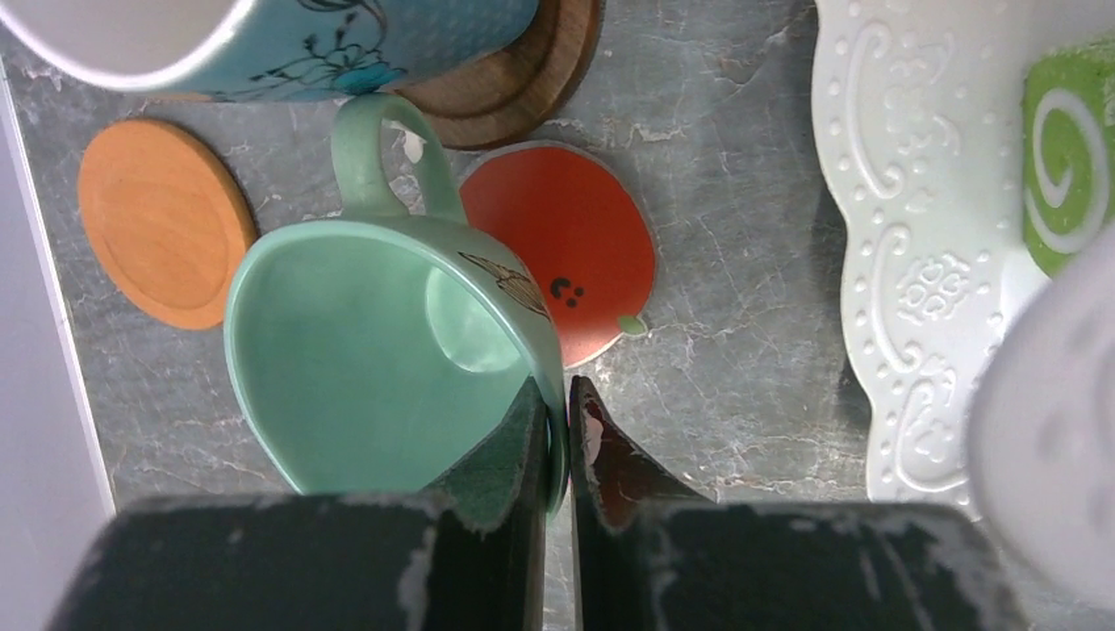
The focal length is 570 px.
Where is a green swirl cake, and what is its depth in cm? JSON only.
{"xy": [1068, 158], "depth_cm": 12.8}
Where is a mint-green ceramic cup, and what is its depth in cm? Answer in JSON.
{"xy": [381, 355], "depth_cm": 16.8}
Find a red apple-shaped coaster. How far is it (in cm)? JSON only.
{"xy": [572, 250], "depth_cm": 19.7}
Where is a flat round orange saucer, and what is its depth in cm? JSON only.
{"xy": [165, 221], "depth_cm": 23.8}
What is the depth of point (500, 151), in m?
0.19
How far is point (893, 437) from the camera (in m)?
0.17
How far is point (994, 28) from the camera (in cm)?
14.0
